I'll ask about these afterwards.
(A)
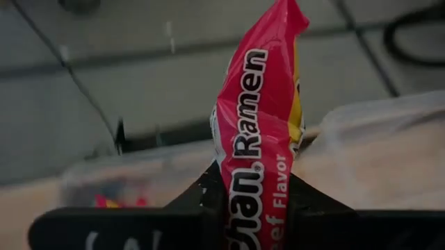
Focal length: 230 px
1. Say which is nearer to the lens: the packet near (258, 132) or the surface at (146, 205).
the packet near (258, 132)
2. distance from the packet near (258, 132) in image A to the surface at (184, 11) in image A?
188.1 centimetres
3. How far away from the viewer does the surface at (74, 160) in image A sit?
119.8 centimetres
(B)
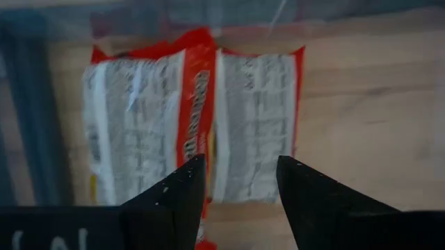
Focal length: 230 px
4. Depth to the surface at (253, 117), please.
15.9 centimetres
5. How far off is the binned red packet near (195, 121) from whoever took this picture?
15.0 centimetres
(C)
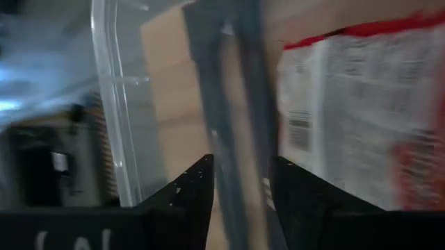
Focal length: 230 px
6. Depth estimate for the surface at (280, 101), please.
20.5 centimetres
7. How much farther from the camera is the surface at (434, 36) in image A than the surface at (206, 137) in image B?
168.8 centimetres
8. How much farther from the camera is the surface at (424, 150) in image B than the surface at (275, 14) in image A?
12.2 centimetres
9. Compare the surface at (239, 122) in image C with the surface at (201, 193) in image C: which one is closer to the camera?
the surface at (201, 193) in image C
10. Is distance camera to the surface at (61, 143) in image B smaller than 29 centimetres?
yes
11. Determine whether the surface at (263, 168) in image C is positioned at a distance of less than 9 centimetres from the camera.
no
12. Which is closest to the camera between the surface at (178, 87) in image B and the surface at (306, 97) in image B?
the surface at (178, 87) in image B
